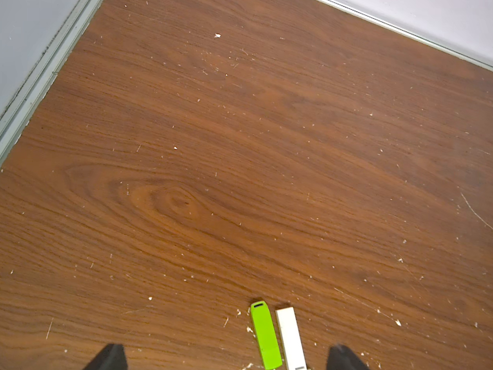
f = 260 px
- How far does the green usb flash drive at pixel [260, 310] sit from the gripper fingertips?
A: 11.8 cm
B: 18.1 cm
C: 7.7 cm
- B
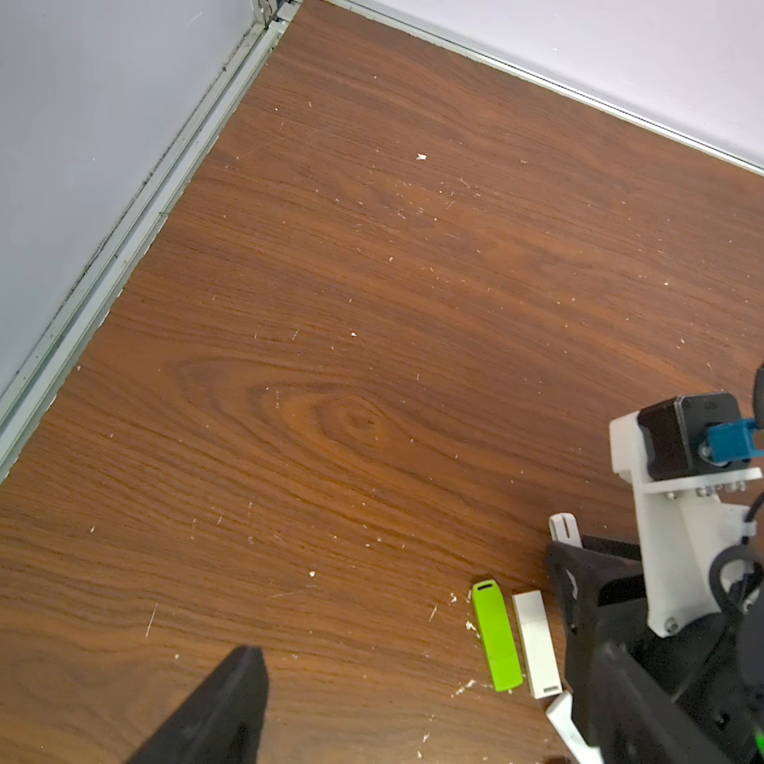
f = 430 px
- How far does the green usb flash drive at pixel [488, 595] sit from the gripper fingertips?
A: 8.6 cm
B: 18.5 cm
- B
